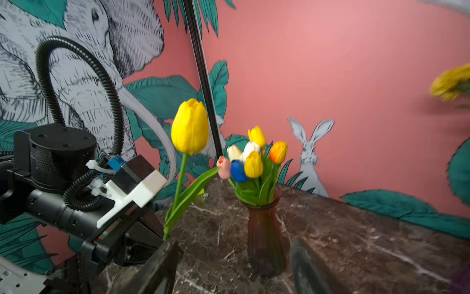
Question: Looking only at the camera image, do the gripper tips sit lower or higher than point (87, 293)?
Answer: The gripper tips are higher in the camera image.

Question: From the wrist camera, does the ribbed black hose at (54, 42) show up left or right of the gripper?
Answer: Hmm, left.

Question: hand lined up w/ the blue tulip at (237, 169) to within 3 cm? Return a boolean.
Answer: false

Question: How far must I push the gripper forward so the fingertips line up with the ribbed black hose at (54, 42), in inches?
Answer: Around 4.5 in forward.

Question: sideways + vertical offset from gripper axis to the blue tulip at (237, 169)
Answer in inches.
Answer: It's 0.3 in right and 3.0 in down in the gripper's frame.

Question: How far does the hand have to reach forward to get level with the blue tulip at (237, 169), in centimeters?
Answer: 19.3 cm in the pointing direction.

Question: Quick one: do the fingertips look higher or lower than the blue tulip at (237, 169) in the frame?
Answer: The fingertips are lower in the frame.

